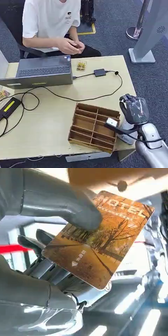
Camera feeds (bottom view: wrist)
Seen from the camera, of the spot at 167,254 and the spot at 19,259 the further one is the spot at 19,259.
The spot at 60,223 is at a depth of 3.94 metres.
Looking through the camera, the spot at 31,232 is about 3.57 metres away.
The spot at 149,231 appears at a camera distance of 1.85 metres.
The direct distance between the spot at 19,259 and the spot at 167,254 works out to 3.09 metres.
The spot at 60,223 and the spot at 31,232 sit about 0.75 metres from each other.
